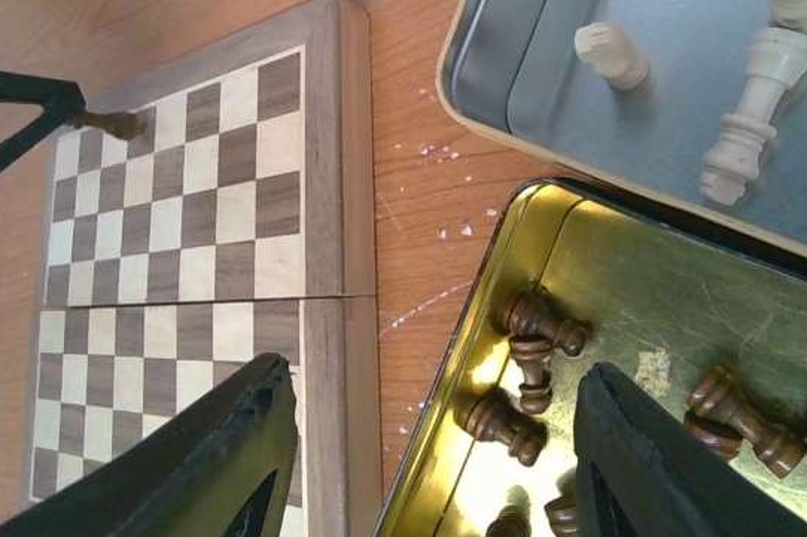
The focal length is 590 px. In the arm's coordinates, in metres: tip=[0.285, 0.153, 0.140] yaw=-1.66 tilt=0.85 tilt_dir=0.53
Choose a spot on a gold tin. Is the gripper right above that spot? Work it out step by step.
Gold tin: pixel (636, 268)
Where the gripper would land: (648, 331)
Gap right in the picture ≈ -0.003 m
Gap up in the picture ≈ 0.021 m
Picture right, in the arm's axes = (cos(yaw), sin(yaw)) = (cos(-1.66), sin(-1.66)) = (-0.089, -0.996)
Picture up, in the arm's axes = (-sin(yaw), cos(yaw)) = (0.996, -0.089)
Move = gap right × picture right + gap up × picture up = -0.003 × (-0.089, -0.996) + 0.021 × (0.996, -0.089) = (0.021, 0.001) m
Goal = tip + move = (0.285, 0.153) + (0.021, 0.001) = (0.306, 0.154) m
Length of the move = √(0.021² + 0.001²) = 0.021 m
Lined up (within 0.02 m)? 0.021 ≥ 0.02, so no
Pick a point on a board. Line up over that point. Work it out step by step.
Board: pixel (210, 238)
Where the gripper would land: (648, 331)
Gap right in the picture ≈ -0.212 m
Gap up in the picture ≈ 0.040 m
Picture right, in the arm's axes = (cos(yaw), sin(yaw)) = (cos(-1.66), sin(-1.66)) = (-0.089, -0.996)
Picture up, in the arm's axes = (-sin(yaw), cos(yaw)) = (0.996, -0.089)
Move = gap right × picture right + gap up × picture up = -0.212 × (-0.089, -0.996) + 0.040 × (0.996, -0.089) = (0.059, 0.208) m
Goal = tip + move = (0.285, 0.153) + (0.059, 0.208) = (0.344, 0.361) m
Length of the move = √(0.059² + 0.208²) = 0.216 m
Lined up before the move (within 0.02 m)? 0.216 ≥ 0.02, so no
